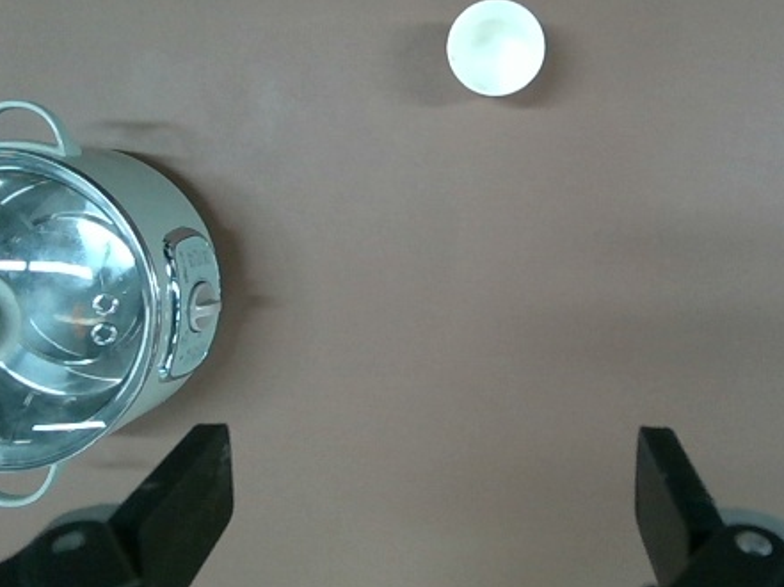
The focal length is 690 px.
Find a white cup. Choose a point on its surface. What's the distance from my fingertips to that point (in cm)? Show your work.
Where the fingertips would meet: at (433, 463), depth ~ 16.4 cm
White cup: at (496, 43), depth ~ 59.4 cm
Forward = object depth - fingertip depth = 59.4 - 16.4 = 43.0 cm
Right of the fingertips ~ 2.8 cm
Down from the fingertips ~ -20.0 cm
Distance = sqrt(forward**2 + right**2 + down**2) = sqrt(43.0**2 + 2.8**2 + (-20.0)**2) = 47.5 cm
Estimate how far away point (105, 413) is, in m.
0.525
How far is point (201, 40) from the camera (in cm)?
63.2
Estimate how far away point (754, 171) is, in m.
0.634
